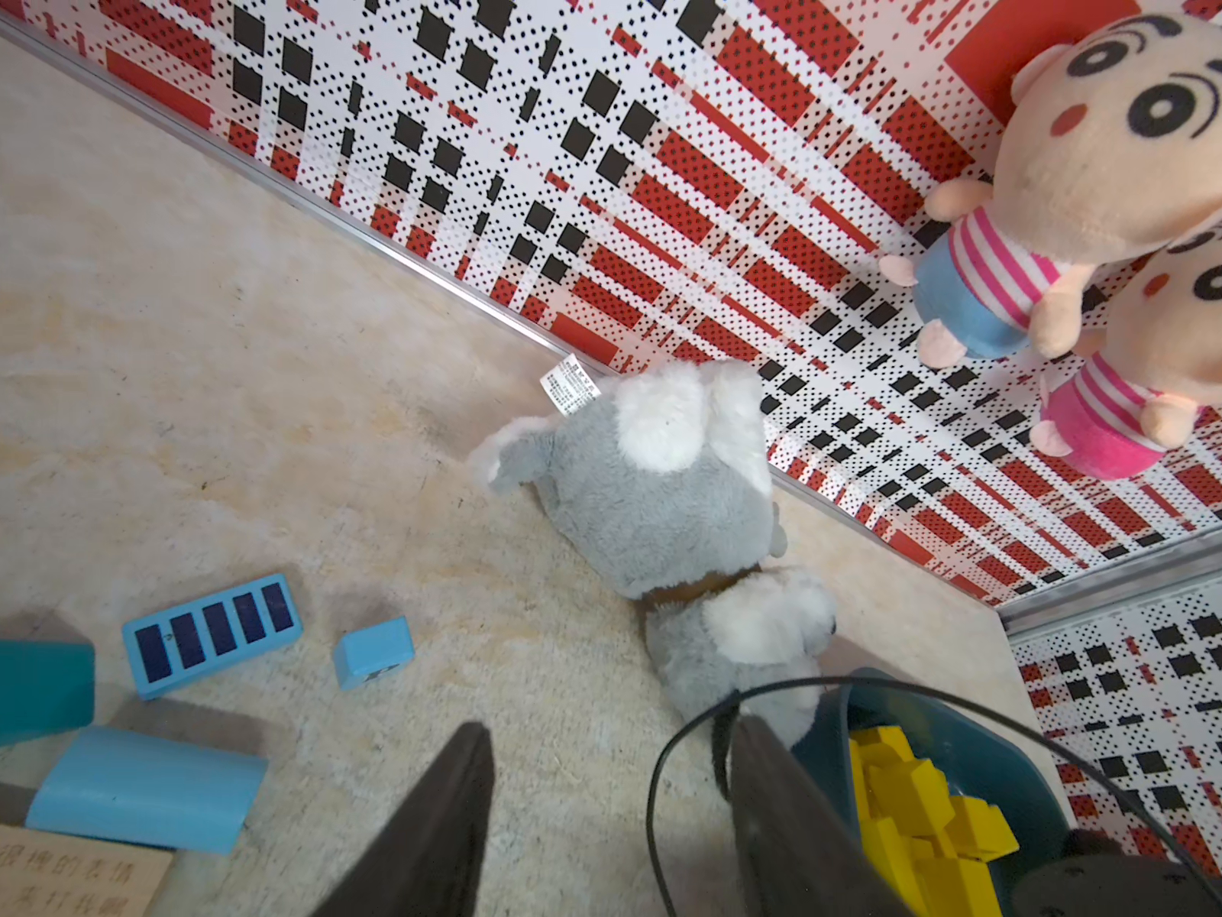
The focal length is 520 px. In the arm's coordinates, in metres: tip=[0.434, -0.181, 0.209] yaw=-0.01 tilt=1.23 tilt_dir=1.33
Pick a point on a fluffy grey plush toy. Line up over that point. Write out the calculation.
Fluffy grey plush toy: pixel (649, 472)
Spot straight below the gripper: (367, 843)
Error right in the image: about 0.086 m
Error up in the image: about 0.158 m
Image right, in the arm's axes = (cos(yaw), sin(yaw)) = (cos(-0.01), sin(-0.01)) = (1.000, -0.010)
Image up, in the arm's axes = (-sin(yaw), cos(yaw)) = (0.010, 1.000)
Move = error right * image right + error up * image up = 0.086 * (1.000, -0.010) + 0.158 * (0.010, 1.000) = (0.088, 0.157) m
Goal = tip + move = (0.434, -0.181) + (0.088, 0.157) = (0.522, -0.024) m
Length of the move = sqrt(0.088^2 + 0.157^2) = 0.180 m
Lined up to begin with (within 0.02 m)? 0.180 >= 0.02, so no
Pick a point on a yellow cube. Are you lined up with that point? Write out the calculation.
Yellow cube: pixel (980, 832)
Spot straight below the gripper: (367, 843)
Error right in the image: about 0.372 m
Error up in the image: about 0.016 m
Image right, in the arm's axes = (cos(yaw), sin(yaw)) = (cos(-0.01), sin(-0.01)) = (1.000, -0.010)
Image up, in the arm's axes = (-sin(yaw), cos(yaw)) = (0.010, 1.000)
Move = error right * image right + error up * image up = 0.372 * (1.000, -0.010) + 0.016 * (0.010, 1.000) = (0.372, 0.012) m
Goal = tip + move = (0.434, -0.181) + (0.372, 0.012) = (0.806, -0.169) m
Length of the move = sqrt(0.372^2 + 0.012^2) = 0.372 m
Lined up (within 0.02 m)? 0.372 >= 0.02, so no
